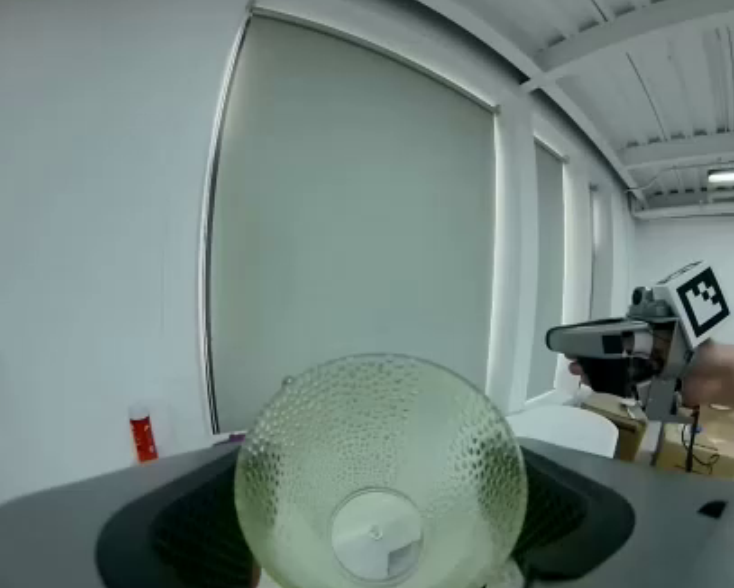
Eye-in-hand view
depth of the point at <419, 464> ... 91 mm
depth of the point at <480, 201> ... 1557 mm
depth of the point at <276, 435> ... 90 mm
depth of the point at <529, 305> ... 1539 mm
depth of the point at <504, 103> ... 1538 mm
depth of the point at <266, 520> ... 81 mm
